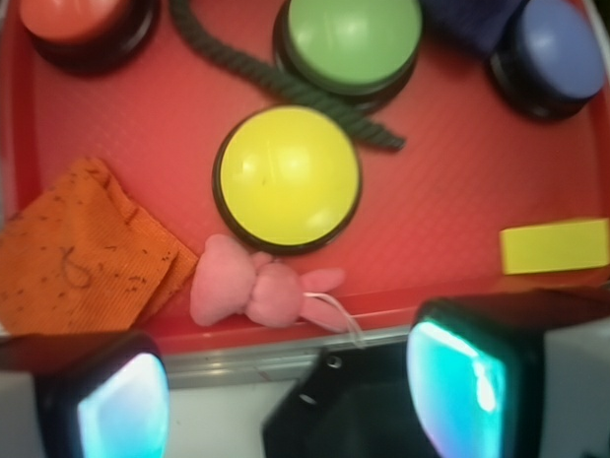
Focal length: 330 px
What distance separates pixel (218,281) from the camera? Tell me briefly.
In this image, the depth of pixel (218,281) is roughly 161mm.
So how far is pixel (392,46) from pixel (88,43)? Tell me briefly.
The distance from pixel (392,46) to pixel (88,43) is 171mm.
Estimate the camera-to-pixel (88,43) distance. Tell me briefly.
The estimated depth of pixel (88,43) from the camera is 173mm.
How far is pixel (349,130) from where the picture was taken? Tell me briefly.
From where the picture was taken, pixel (349,130) is about 187mm away.
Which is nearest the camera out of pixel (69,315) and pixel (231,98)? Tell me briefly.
Pixel (69,315) and pixel (231,98) differ in depth, and the closer of them is pixel (69,315).
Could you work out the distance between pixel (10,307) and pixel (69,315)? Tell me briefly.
The 3D distance between pixel (10,307) and pixel (69,315) comes to 35mm.
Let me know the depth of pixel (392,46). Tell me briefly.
The estimated depth of pixel (392,46) from the camera is 169mm.
